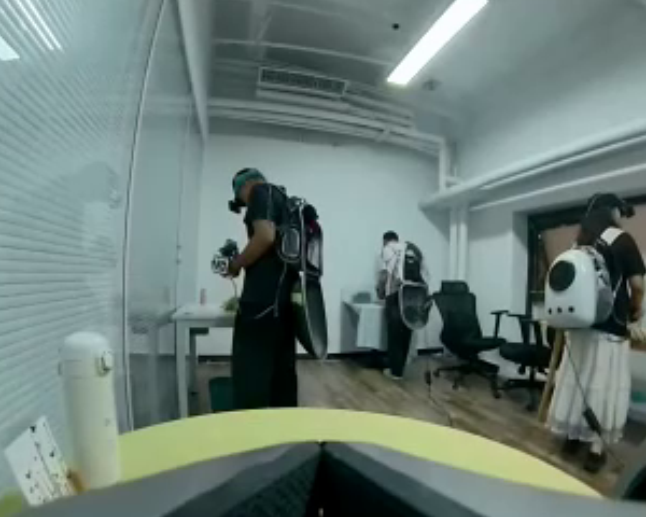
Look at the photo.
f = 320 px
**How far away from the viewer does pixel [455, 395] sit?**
Around 2.506 m.

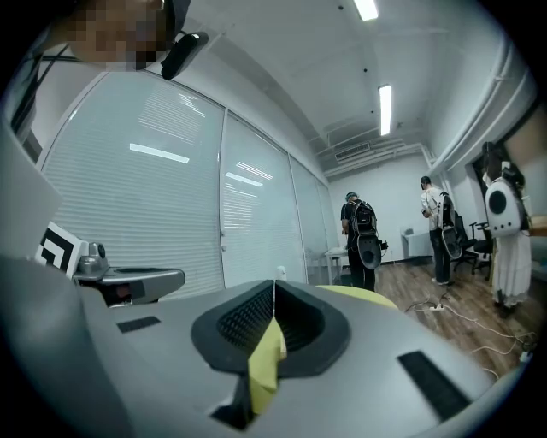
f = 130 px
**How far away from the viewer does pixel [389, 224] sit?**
Around 2.376 m.

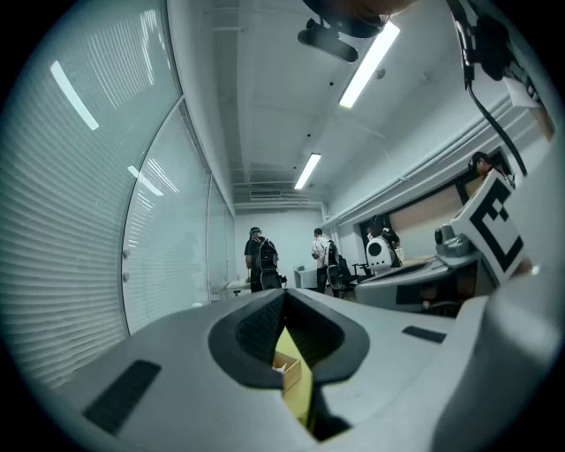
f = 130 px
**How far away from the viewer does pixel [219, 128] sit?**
Around 1.778 m.

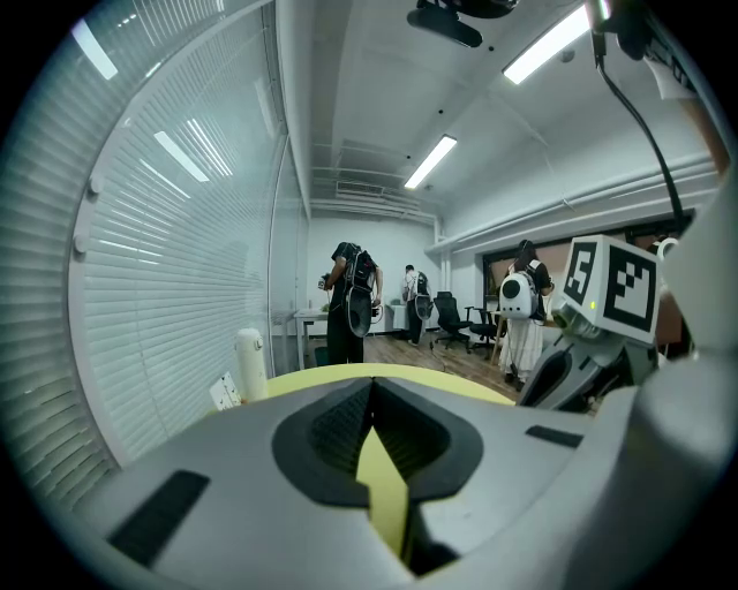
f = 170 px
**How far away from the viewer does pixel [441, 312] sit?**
Around 3.082 m.

